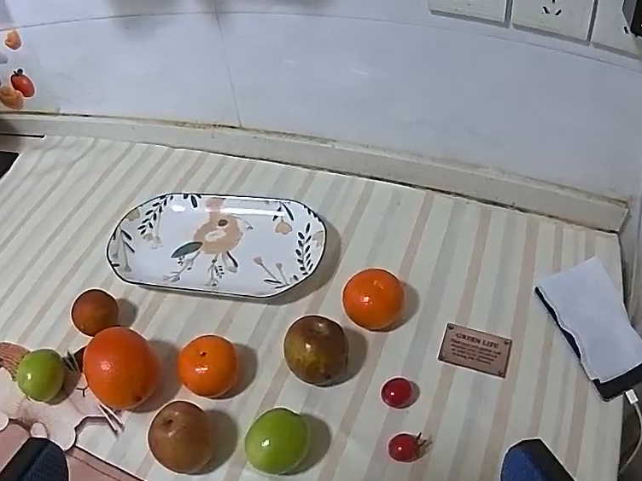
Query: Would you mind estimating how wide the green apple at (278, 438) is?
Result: 0.058 meters
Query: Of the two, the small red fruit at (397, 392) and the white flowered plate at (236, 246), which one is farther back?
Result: The white flowered plate
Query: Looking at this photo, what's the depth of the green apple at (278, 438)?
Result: 0.456 meters
